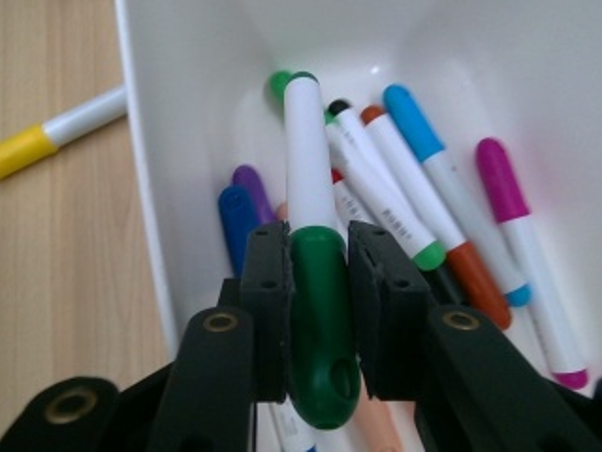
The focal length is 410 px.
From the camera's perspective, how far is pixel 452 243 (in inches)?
8.37

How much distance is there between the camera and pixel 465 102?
0.243 meters

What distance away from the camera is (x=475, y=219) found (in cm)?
21.8

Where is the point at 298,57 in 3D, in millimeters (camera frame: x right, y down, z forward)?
(-2, -93, 226)

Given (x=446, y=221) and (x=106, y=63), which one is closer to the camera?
(x=446, y=221)

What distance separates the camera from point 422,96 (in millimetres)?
244

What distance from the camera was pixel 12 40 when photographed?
0.775ft

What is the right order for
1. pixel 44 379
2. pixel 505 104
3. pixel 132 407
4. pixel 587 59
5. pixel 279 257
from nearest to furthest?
pixel 132 407, pixel 279 257, pixel 587 59, pixel 44 379, pixel 505 104

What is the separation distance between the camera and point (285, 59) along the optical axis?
22.5cm

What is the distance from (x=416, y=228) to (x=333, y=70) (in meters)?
0.103

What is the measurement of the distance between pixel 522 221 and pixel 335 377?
173 millimetres

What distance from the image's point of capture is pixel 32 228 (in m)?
0.216

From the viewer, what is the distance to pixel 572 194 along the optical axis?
0.206 meters

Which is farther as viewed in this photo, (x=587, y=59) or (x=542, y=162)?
(x=542, y=162)

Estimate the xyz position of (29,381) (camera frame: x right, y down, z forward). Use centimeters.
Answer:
(-13.9, 7.9, 20.1)

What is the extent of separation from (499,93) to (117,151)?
0.715ft

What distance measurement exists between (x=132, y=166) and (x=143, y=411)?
0.620ft
